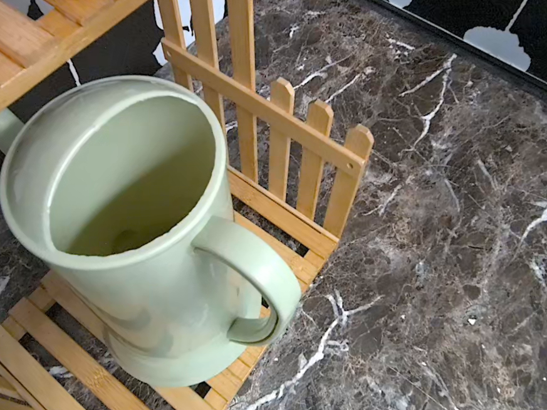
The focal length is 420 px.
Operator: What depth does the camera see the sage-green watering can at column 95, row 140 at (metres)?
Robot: Its depth is about 0.212 m.
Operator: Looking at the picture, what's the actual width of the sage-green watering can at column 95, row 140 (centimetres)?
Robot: 8.9 cm wide.
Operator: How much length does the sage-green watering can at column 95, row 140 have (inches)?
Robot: It measures roughly 8.9 in.
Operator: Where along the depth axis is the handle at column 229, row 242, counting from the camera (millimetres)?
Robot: The depth is 203 mm.
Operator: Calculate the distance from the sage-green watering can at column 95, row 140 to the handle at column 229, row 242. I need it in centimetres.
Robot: Looks like 8.3 cm.
